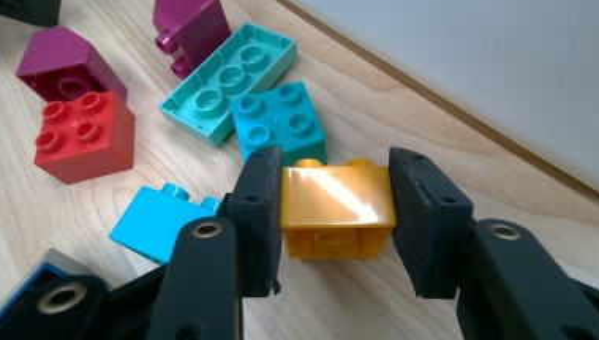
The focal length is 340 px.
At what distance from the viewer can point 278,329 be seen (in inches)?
4.50

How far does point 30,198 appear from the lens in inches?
6.09

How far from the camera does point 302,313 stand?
116 millimetres

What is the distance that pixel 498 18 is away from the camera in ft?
0.316

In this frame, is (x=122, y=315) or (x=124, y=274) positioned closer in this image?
(x=122, y=315)

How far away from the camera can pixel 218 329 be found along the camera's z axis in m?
0.048

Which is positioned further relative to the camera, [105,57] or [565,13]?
[105,57]

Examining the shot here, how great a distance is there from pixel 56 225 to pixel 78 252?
0.019 metres

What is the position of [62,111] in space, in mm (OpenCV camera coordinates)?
(-101, -25, 147)

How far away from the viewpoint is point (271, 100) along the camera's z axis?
13.9 cm

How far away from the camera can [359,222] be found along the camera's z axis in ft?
0.299

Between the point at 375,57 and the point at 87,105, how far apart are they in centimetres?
13.5

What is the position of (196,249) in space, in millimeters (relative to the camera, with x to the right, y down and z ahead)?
(-19, 15, 66)

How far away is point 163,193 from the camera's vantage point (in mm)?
110

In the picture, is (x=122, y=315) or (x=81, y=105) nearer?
(x=122, y=315)

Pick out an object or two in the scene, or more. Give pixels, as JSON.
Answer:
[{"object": "orange brick", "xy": [334, 204]}]

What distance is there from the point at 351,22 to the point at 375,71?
2.6 centimetres

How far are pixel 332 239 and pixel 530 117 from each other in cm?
7.8
